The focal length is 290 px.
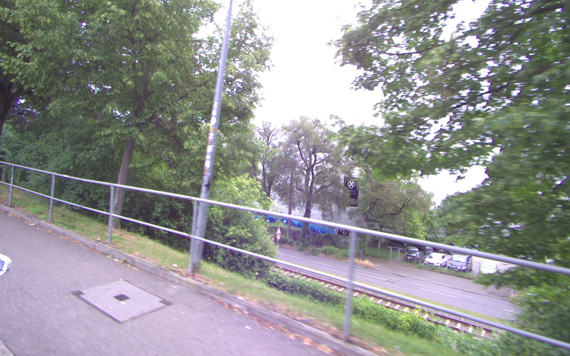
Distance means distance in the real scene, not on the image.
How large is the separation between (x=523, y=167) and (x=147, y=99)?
7.34 meters

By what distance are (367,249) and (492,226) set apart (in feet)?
129

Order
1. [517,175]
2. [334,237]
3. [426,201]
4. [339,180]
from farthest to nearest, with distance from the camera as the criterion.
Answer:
1. [334,237]
2. [339,180]
3. [426,201]
4. [517,175]

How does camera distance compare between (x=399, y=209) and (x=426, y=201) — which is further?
(x=399, y=209)

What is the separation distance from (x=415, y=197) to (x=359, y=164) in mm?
28783

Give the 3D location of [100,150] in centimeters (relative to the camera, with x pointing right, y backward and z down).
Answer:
(-479, -756, -87)

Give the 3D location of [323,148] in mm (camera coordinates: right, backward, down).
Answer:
(4558, -35992, -4472)

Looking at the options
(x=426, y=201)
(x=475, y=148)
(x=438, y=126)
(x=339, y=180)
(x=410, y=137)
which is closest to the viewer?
(x=438, y=126)

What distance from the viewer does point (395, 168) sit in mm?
4514

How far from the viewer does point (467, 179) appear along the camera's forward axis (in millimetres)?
4772

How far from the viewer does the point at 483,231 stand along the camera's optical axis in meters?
3.26

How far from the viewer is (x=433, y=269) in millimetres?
33235

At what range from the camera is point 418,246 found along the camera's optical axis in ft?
145

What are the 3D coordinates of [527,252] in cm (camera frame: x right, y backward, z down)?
(317, -386, 85)

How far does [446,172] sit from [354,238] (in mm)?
44972

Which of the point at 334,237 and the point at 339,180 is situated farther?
the point at 334,237

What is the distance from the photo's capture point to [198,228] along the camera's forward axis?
925 centimetres

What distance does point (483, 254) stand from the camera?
444 centimetres

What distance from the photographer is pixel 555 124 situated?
87.7 inches

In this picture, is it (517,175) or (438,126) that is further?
(438,126)

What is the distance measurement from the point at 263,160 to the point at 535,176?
557cm

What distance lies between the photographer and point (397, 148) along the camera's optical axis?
459 cm

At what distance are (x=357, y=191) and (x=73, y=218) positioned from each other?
116 ft
